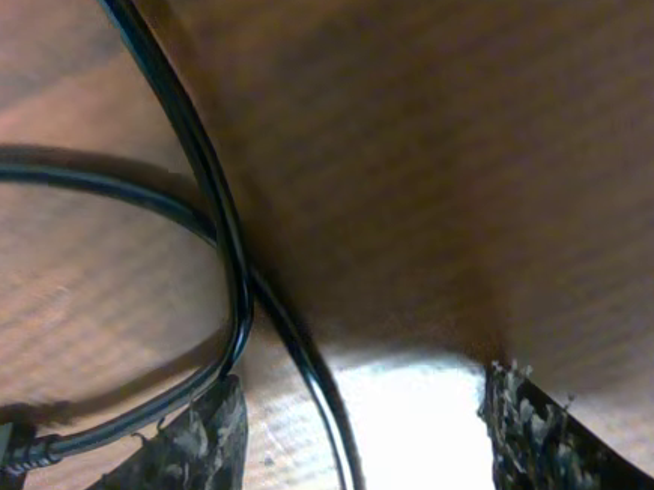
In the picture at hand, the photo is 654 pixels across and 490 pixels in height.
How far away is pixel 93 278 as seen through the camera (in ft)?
0.336

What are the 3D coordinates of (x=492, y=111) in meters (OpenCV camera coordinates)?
(0.027, -0.022, 0.078)

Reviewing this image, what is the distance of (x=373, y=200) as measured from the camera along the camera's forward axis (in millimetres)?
87

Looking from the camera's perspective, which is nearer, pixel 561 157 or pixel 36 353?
pixel 561 157

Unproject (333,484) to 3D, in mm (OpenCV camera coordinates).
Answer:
(1, 54, 109)

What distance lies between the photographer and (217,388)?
9.0 centimetres

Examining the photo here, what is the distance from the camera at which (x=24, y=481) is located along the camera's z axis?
0.125 metres

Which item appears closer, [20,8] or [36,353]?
[20,8]

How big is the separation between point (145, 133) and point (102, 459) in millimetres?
80

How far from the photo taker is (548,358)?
3.55 inches

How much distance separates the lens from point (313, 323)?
0.317ft

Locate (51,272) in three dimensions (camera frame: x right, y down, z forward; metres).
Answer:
(-0.056, 0.006, 0.104)

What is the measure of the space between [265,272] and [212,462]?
3.4cm

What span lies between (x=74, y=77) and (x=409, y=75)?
0.194 ft

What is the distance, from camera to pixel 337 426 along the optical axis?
0.102 m

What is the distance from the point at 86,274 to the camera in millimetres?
102

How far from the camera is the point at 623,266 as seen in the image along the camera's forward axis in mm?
82

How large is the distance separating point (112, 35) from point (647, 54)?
8.7 cm

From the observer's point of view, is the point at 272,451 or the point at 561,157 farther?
the point at 272,451

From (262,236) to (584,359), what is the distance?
65mm

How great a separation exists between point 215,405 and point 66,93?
0.062m
